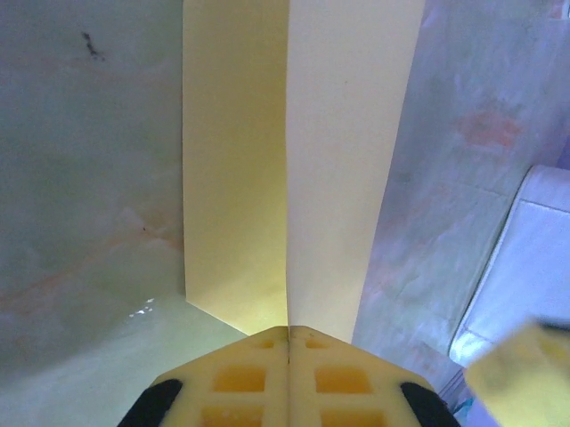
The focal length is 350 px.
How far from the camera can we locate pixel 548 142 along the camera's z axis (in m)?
0.407

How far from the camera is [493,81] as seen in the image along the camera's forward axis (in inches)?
8.54

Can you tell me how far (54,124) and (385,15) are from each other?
108mm

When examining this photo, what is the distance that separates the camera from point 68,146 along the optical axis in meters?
0.067

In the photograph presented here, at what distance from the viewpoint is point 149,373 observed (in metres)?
0.101

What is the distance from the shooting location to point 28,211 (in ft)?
0.217

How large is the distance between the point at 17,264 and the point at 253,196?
51mm

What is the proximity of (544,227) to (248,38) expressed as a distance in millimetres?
395

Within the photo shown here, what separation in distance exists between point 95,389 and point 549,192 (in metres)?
0.427

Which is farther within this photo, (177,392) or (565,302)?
(565,302)

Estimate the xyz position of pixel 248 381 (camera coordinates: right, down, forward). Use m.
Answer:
(-0.008, 0.035, 0.073)

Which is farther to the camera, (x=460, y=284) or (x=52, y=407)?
(x=460, y=284)

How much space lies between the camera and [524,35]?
0.227 metres

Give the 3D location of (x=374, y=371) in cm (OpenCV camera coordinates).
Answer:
(1.7, 3.1, 6.8)

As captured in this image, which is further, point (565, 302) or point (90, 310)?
point (565, 302)

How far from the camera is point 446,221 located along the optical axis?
0.244m

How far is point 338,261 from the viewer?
0.155m

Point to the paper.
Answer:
(258, 160)
